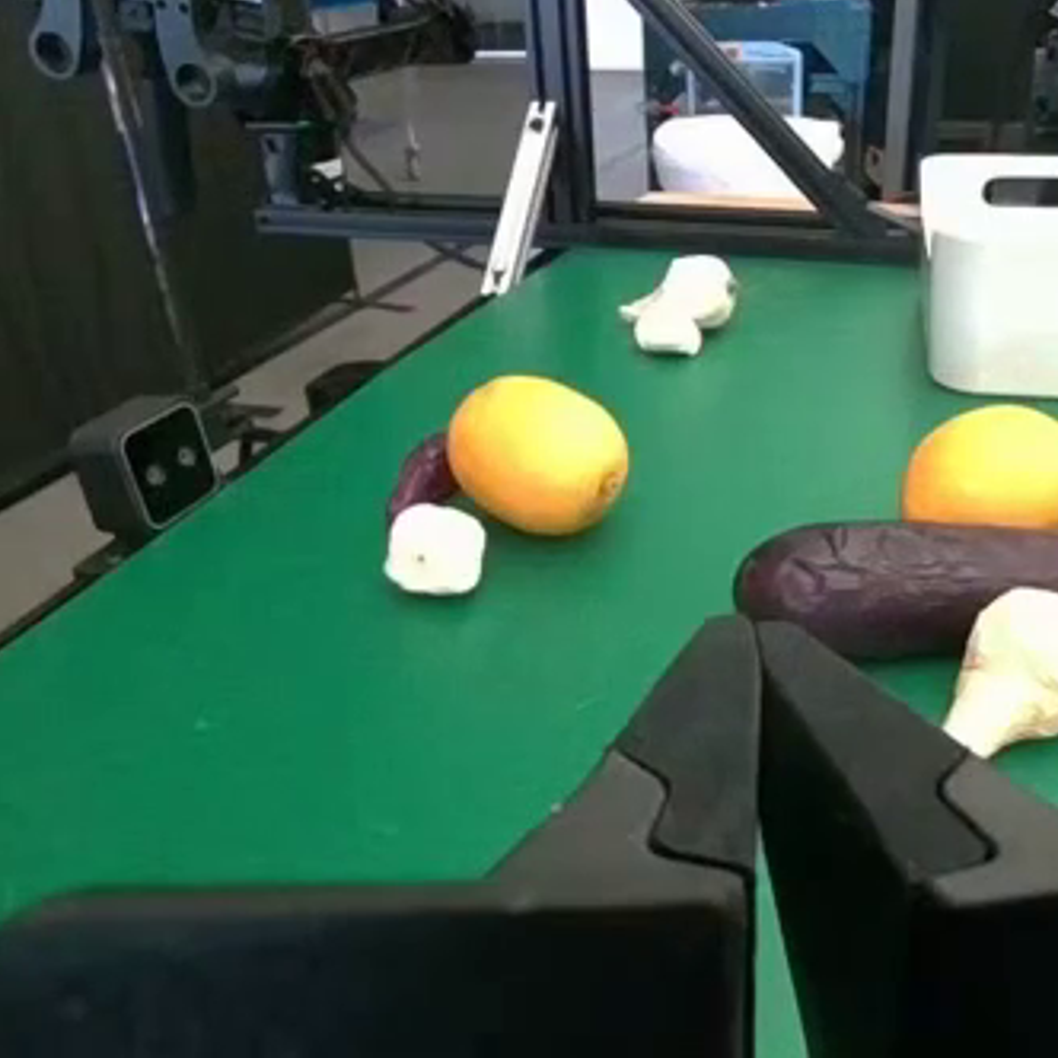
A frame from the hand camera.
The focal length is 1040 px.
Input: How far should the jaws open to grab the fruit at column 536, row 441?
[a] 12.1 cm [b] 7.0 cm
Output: b
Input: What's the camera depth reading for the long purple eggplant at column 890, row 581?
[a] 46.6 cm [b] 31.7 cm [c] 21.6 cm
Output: b
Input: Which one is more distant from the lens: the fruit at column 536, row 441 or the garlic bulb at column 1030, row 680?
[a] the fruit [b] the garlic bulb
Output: a
